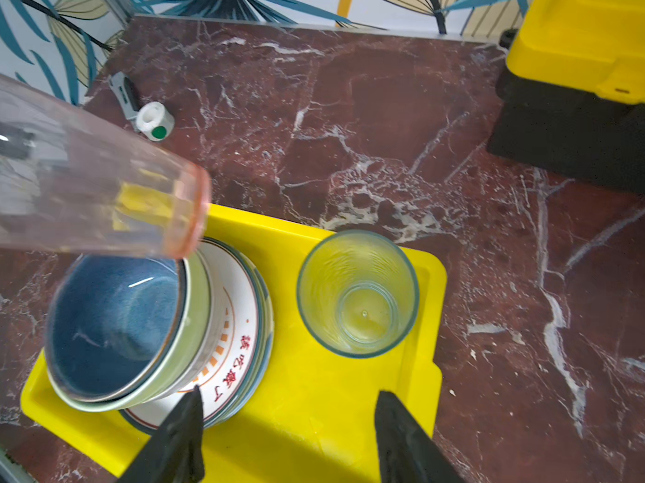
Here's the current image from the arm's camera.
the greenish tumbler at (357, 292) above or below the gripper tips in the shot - above
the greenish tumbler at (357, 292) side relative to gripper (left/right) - right
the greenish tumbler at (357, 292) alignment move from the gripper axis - 3.3 inches to the right and 5.2 inches down
